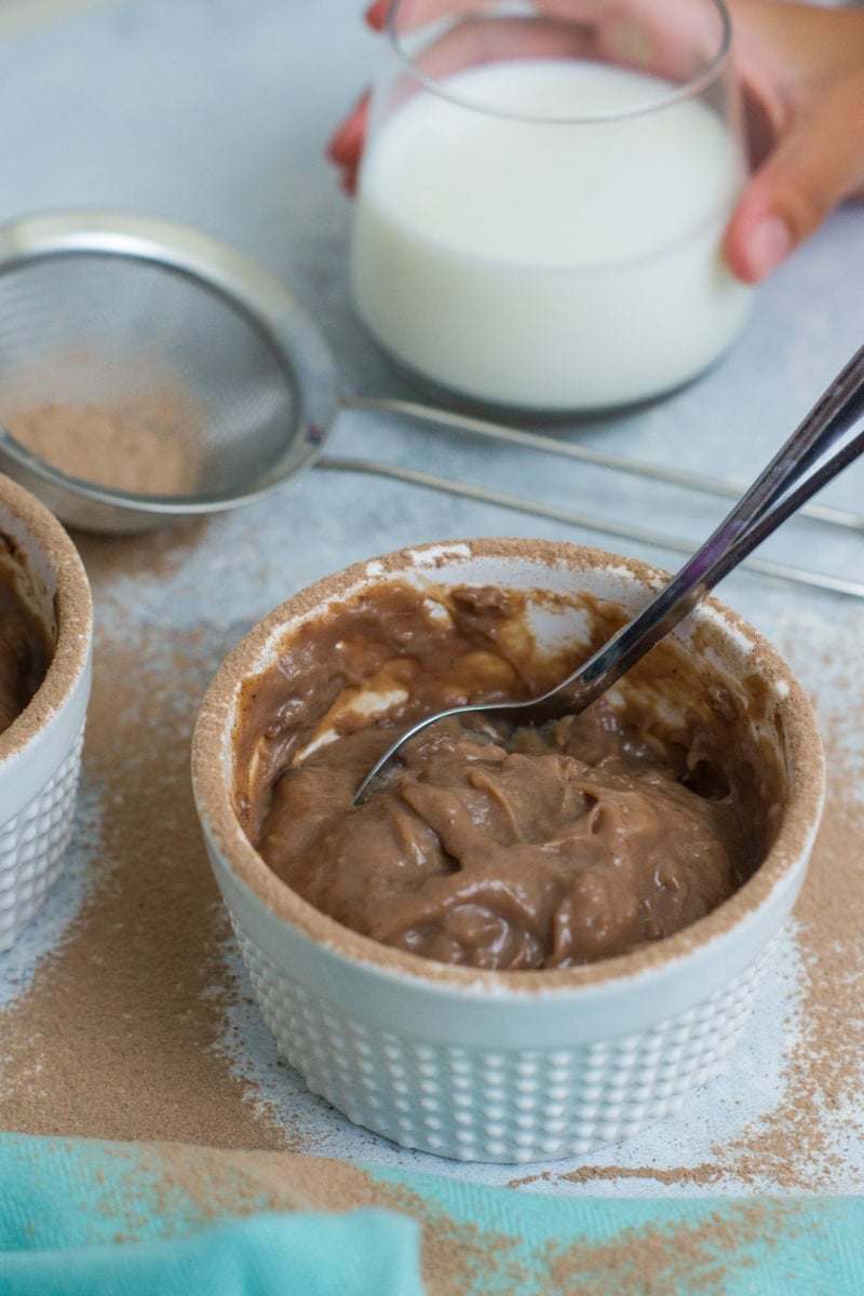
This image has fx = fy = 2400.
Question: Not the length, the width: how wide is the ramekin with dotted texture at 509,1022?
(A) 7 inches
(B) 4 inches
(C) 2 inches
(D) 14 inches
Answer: B

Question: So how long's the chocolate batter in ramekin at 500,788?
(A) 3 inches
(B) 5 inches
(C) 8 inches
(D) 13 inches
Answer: A

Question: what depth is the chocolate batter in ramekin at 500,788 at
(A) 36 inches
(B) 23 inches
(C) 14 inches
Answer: C

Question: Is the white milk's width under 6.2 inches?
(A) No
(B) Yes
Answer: B

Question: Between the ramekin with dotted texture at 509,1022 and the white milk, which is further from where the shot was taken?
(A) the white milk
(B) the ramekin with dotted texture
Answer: A

